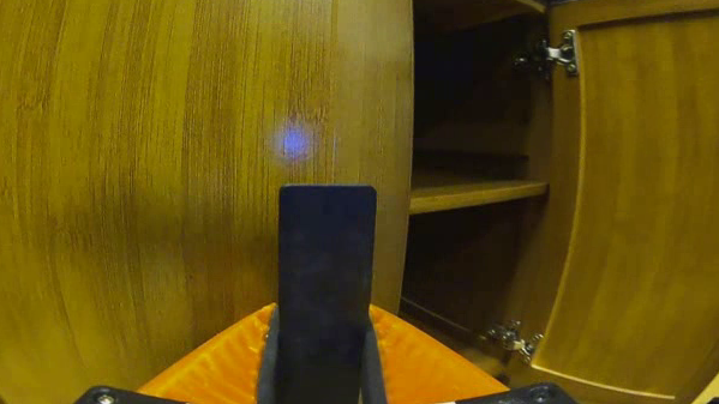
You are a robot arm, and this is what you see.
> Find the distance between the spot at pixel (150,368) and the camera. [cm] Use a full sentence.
The spot at pixel (150,368) sits 14.4 cm from the camera.
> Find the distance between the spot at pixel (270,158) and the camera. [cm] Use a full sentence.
The spot at pixel (270,158) sits 14.8 cm from the camera.
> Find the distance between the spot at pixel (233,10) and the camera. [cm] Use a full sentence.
The spot at pixel (233,10) sits 13.1 cm from the camera.
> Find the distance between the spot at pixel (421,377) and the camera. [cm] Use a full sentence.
The spot at pixel (421,377) sits 9.8 cm from the camera.
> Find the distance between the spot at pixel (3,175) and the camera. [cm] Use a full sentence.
The spot at pixel (3,175) sits 10.7 cm from the camera.
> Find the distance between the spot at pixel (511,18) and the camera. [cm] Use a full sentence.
The spot at pixel (511,18) sits 37.0 cm from the camera.
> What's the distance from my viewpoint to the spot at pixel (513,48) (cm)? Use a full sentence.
The camera depth at the spot at pixel (513,48) is 38.3 cm.
